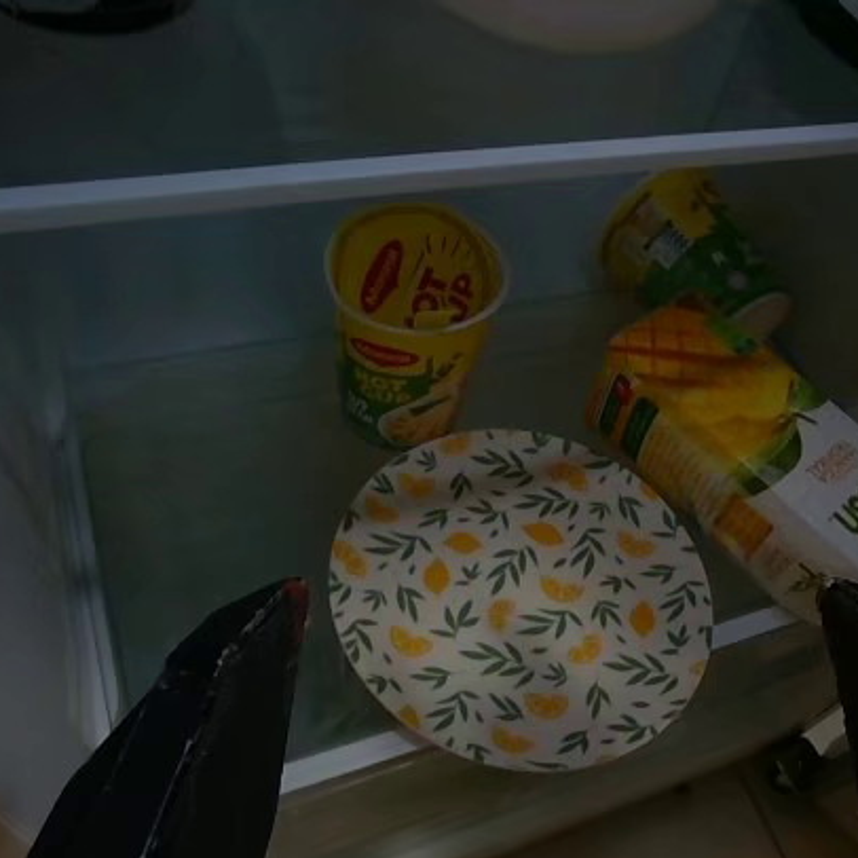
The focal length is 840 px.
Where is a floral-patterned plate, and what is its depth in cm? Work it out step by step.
Location: (523, 603)
Edge pixels: (330, 601), (709, 601)
Size in pixels = 709 - 330 = 379 px
Physical size ≈ 14.8 cm
Distance = focal length × physical size / size in pixels = 840 × 14.8 / 379 = 32.8 cm
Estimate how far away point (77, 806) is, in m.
0.069
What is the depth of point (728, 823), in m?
0.537
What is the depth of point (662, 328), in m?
0.345
